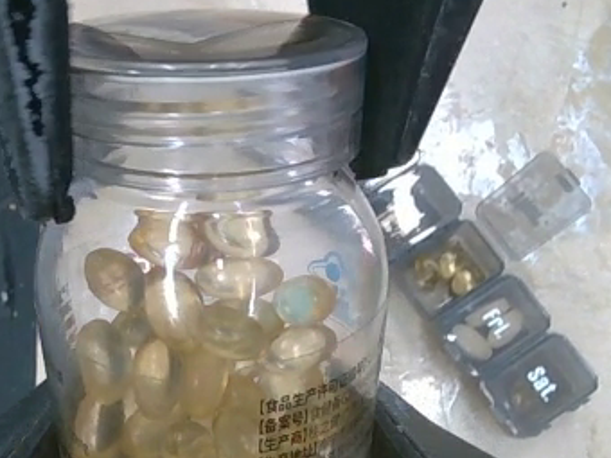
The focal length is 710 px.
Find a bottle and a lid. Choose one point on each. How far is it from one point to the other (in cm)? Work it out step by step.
Bottle: at (214, 281), depth ≈ 8.3 cm
Lid: at (178, 74), depth ≈ 7.2 cm
Gap in the image plane ≈ 2.1 cm
Depth gap = 8.3 - 7.2 = 1.1 cm
Total distance = √(gap in the image plane² + depth gap²) = √(2.1² + 1.1²) = 2.4 cm
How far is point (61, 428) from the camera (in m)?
0.105
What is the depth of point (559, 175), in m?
0.260
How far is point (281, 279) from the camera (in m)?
0.085
